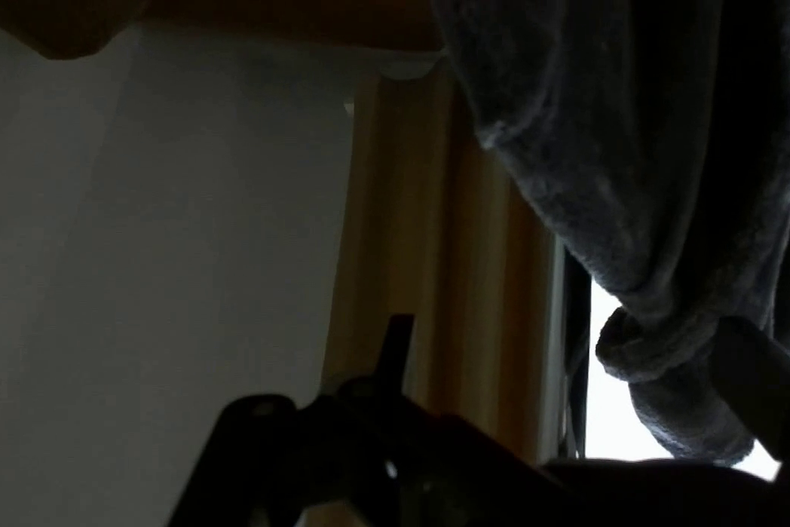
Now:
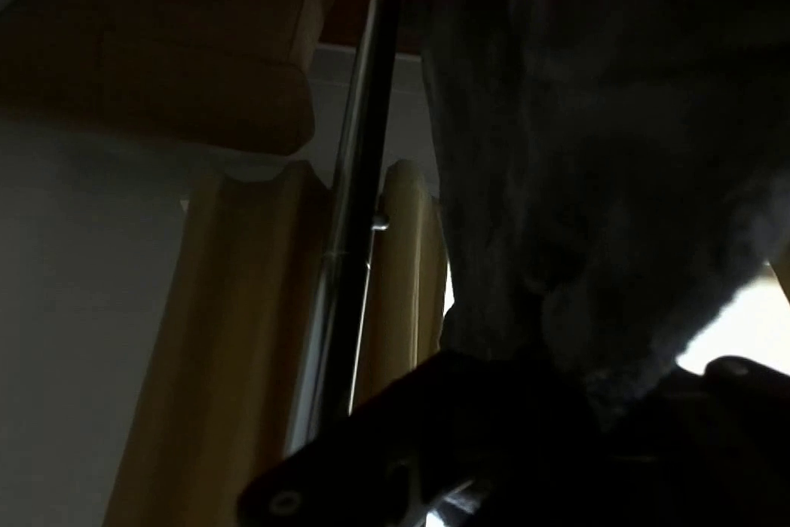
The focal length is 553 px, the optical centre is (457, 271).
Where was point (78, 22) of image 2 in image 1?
out of view
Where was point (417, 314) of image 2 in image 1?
hidden
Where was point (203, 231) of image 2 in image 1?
[368, 134]
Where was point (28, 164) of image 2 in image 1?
[213, 77]
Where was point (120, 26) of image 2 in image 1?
out of view
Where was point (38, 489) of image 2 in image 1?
[266, 355]
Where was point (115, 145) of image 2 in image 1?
[280, 51]
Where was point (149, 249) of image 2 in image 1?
[321, 151]
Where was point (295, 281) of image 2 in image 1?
[454, 179]
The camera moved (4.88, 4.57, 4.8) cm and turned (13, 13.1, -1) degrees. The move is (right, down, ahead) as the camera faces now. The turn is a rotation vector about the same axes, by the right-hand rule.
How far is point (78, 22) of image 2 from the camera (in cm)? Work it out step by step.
Same point in image 1: out of view, so can't triangulate
Estimated depth ≈ 107.3 cm
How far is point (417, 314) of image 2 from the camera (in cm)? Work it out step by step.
Same point in image 1: hidden, so can't triangulate
Estimated depth ≈ 111.9 cm
